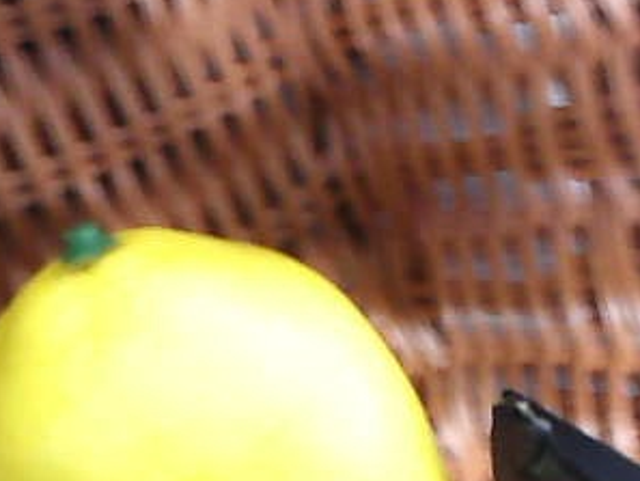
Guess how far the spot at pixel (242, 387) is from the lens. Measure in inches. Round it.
approx. 4 in
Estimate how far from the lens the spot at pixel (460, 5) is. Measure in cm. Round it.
approx. 13 cm
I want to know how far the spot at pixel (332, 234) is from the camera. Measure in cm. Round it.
approx. 16 cm
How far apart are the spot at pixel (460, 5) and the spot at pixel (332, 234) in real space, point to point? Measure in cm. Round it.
approx. 4 cm
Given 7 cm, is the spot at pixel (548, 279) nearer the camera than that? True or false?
false
